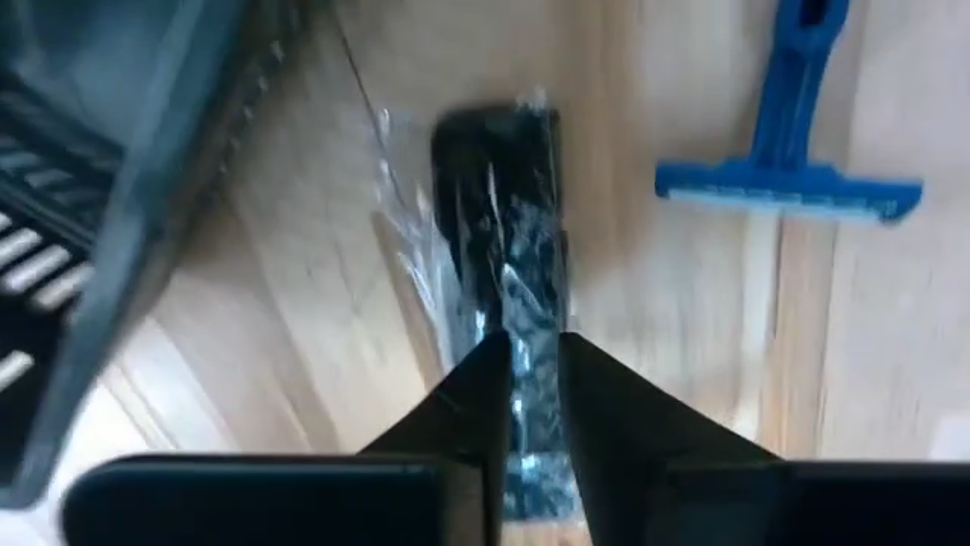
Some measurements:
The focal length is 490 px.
**Sweeping across the picture rightward, which of the blue razor at (788, 160) or the bagged dark strip at (500, 228) gets touched last?
1) the bagged dark strip 2) the blue razor**
2

**To wedge a folded napkin into the gap between the bagged dark strip at (500, 228) and the blue razor at (788, 160), which side of the blue razor at (788, 160) should it go against, from the camera's view: right or left?
1) right 2) left**
2

